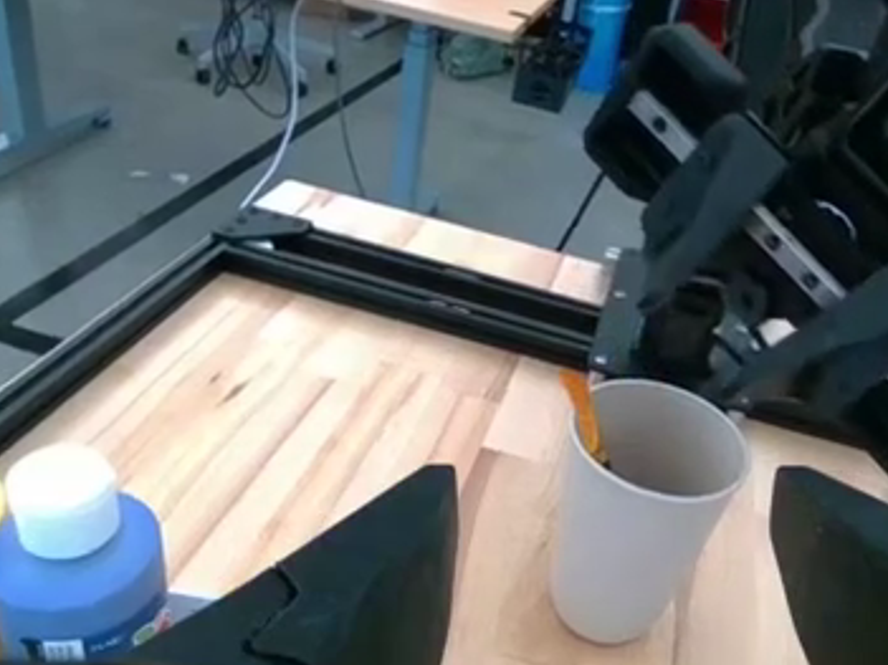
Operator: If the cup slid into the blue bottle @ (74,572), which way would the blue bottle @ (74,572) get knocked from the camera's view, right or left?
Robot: left
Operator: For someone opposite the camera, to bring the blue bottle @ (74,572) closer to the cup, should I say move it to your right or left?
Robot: left
